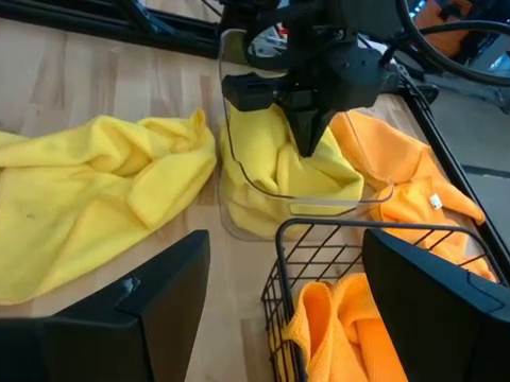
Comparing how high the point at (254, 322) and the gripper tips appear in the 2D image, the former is lower.
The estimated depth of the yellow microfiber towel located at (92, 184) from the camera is 33.8 centimeters.
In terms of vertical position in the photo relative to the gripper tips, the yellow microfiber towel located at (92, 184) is further up.
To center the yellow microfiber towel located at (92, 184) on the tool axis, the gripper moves 17.6 centimeters left and 6.0 centimeters down.
